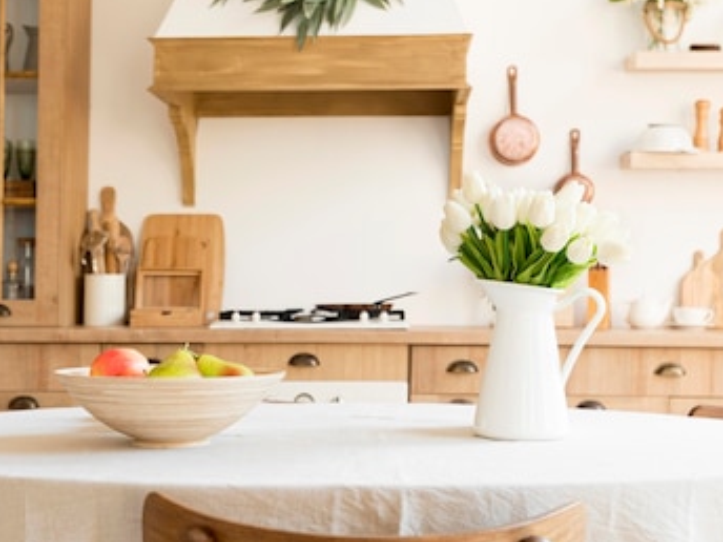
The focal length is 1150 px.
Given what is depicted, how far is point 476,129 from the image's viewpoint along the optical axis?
154 inches

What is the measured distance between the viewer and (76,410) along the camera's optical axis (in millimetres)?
2024

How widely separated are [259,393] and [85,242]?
7.42ft

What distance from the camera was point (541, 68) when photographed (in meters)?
3.92

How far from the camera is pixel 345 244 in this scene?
3916mm

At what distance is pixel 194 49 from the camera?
342cm

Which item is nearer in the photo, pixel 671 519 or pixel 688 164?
pixel 671 519

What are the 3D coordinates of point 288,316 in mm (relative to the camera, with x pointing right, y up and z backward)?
(-225, -140, -3564)

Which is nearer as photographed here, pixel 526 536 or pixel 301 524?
pixel 526 536

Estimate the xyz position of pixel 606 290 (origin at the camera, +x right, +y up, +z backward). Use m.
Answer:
(0.81, -0.07, -3.88)

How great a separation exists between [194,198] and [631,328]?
1.51 m

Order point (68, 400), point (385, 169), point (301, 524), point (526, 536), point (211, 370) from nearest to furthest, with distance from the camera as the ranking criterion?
point (526, 536) < point (301, 524) < point (211, 370) < point (68, 400) < point (385, 169)

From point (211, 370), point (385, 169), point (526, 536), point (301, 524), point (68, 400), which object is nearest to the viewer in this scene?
point (526, 536)

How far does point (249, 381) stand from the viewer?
1567mm

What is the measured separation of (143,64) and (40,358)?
3.75 ft

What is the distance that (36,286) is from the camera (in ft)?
11.5

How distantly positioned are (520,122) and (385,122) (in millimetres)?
450

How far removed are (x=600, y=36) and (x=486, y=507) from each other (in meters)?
2.84

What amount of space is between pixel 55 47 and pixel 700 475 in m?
2.64

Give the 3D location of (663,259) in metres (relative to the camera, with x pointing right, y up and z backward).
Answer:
(1.01, 0.04, -3.92)

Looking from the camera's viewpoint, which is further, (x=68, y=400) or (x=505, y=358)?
(x=68, y=400)

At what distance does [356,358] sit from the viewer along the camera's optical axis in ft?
10.9

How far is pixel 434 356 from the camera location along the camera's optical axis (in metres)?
3.34
